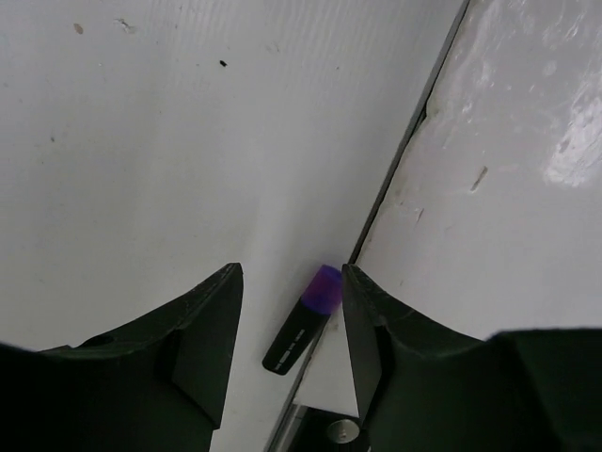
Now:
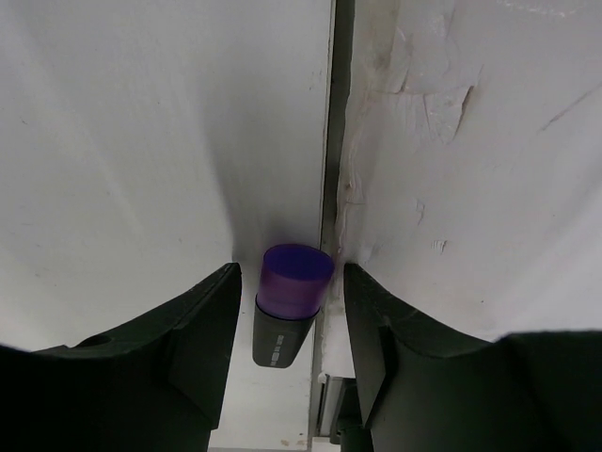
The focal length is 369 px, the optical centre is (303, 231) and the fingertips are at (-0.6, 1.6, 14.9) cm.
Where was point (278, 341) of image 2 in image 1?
[298, 336]
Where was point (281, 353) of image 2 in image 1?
[291, 353]
